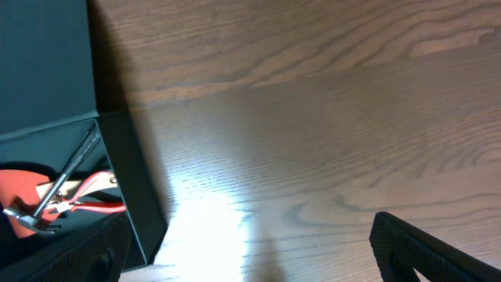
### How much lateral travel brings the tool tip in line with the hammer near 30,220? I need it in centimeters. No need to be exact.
Left by 29 centimeters.

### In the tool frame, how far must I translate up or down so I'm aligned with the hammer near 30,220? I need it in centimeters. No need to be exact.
Down by 16 centimeters.

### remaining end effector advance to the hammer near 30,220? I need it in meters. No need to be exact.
0.18 meters.

